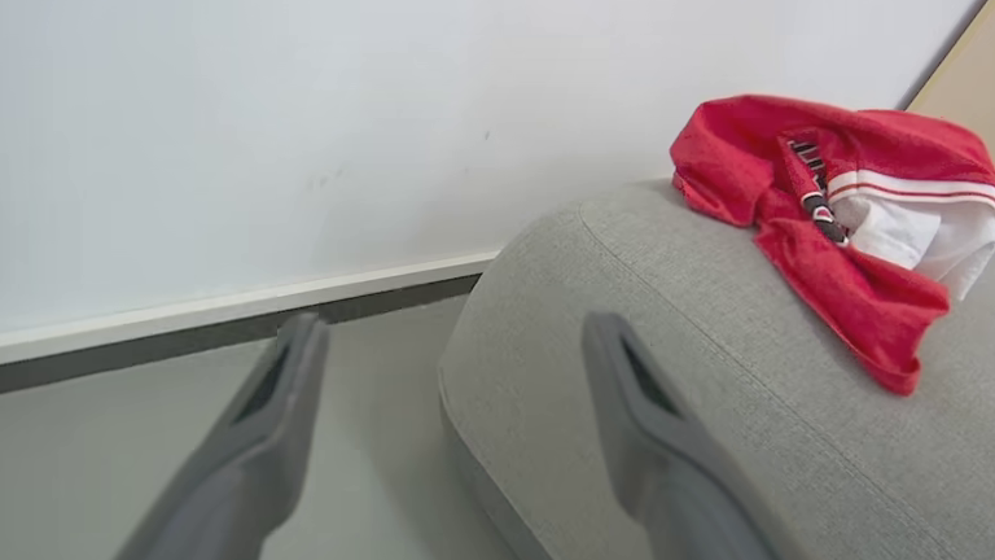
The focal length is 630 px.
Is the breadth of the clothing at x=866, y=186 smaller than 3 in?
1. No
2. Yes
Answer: 1
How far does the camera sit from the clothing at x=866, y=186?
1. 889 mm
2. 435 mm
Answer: 2
